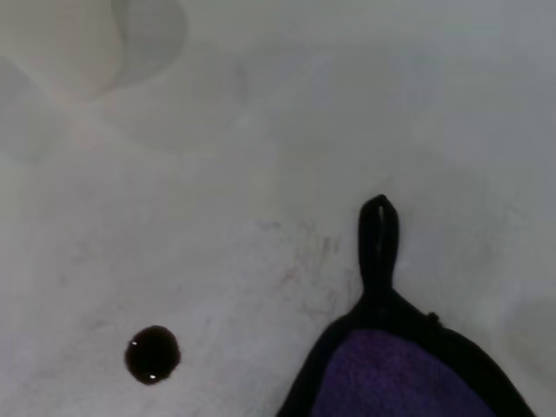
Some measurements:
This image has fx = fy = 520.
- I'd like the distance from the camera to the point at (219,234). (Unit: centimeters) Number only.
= 27.4
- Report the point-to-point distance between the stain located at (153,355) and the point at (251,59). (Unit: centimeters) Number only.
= 17.8
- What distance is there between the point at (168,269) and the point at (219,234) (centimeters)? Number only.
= 3.1
